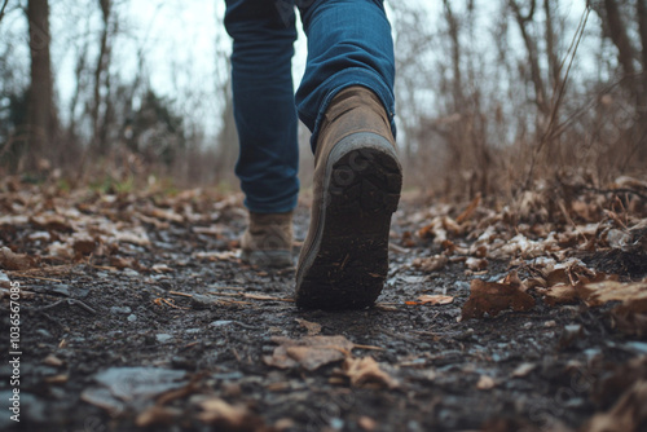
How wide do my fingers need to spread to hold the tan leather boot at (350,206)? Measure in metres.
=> around 0.094 m
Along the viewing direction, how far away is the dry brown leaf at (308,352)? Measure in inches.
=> around 25.1 in
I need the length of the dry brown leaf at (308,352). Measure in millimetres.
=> around 93 mm
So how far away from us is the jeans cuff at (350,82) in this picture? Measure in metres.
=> around 0.755 m
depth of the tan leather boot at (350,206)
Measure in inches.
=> around 28.2 in
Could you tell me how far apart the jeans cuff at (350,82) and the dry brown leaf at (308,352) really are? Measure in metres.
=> around 0.324 m
